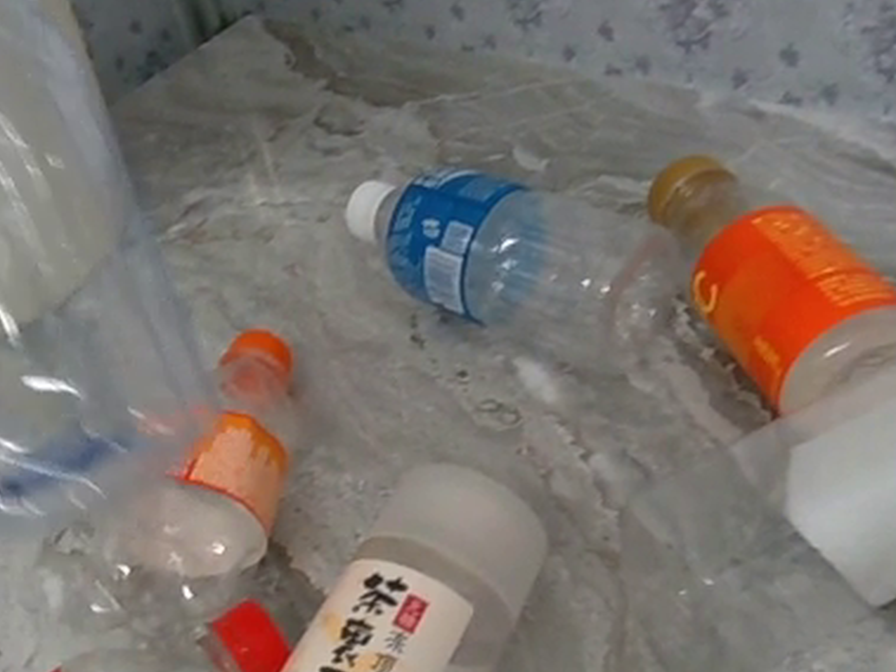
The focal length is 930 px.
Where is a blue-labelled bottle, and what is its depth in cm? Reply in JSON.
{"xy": [549, 270], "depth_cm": 37.4}
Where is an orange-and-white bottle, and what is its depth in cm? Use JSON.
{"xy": [797, 306], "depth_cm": 32.6}
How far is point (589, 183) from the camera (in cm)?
50.2
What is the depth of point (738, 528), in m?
0.335
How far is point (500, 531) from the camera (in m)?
0.297
